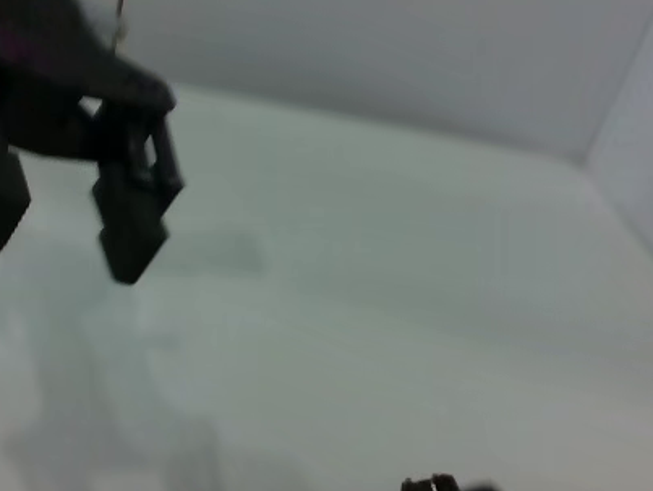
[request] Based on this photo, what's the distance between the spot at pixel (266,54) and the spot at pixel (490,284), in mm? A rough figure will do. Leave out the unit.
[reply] 283
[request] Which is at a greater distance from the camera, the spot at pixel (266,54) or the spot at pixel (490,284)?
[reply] spot at pixel (266,54)
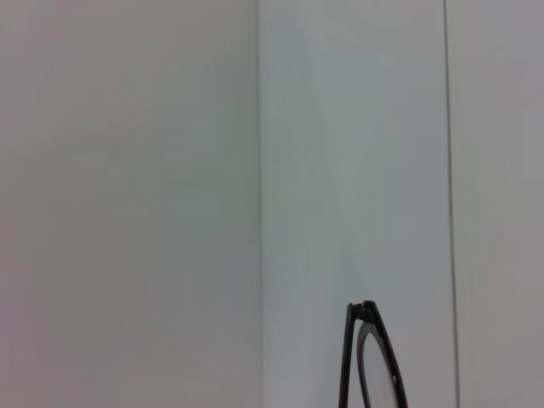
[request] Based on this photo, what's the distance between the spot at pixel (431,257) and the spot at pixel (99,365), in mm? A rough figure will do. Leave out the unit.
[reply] 502
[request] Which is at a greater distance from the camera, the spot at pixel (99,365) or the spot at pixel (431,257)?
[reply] spot at pixel (99,365)
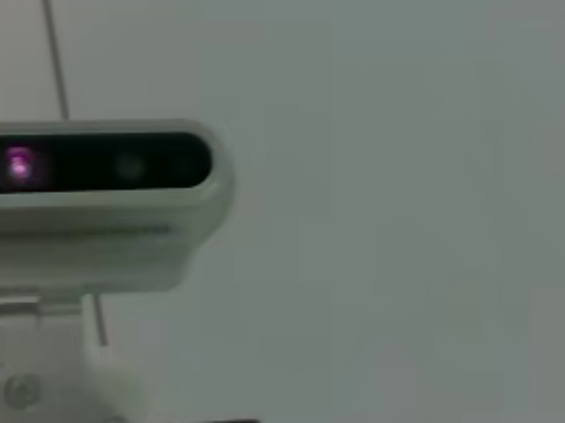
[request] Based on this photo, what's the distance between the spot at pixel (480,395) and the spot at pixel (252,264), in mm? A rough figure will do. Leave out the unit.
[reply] 177
